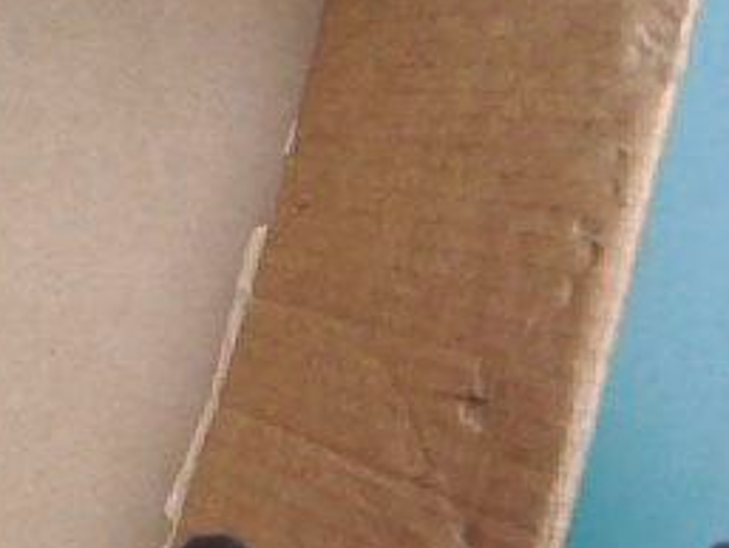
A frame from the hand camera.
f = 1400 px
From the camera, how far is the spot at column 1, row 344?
About 29.9 cm.
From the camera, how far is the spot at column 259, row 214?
About 29.6 cm.
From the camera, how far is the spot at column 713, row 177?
About 28.9 cm.
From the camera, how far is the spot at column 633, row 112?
About 17.5 cm.
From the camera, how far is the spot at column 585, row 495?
About 28.6 cm.
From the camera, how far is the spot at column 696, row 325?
About 28.7 cm.
